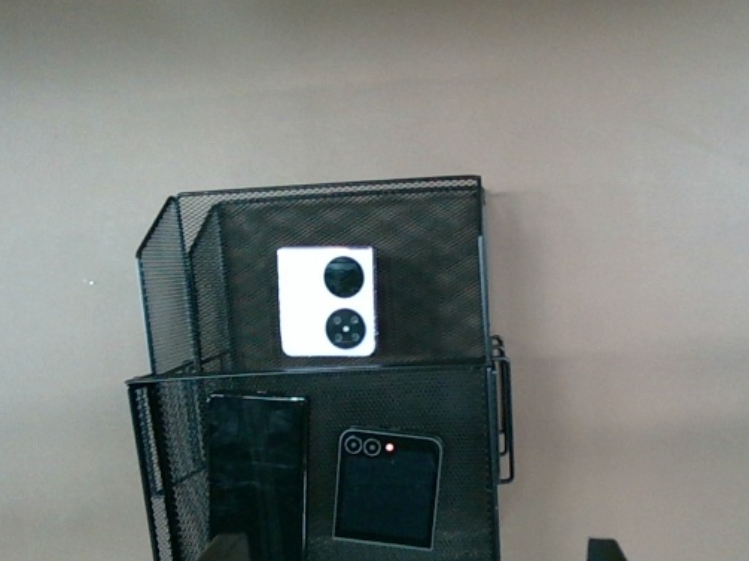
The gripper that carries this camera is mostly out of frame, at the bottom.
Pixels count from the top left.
- Forward distance along the approach axis, fingertips to the black flip phone at pixel (256, 433)?
- About 24.4 cm.
- Need to know: does aligning with the black flip phone at pixel (256, 433) require a leftward move of the jaws? True or false?
- True.
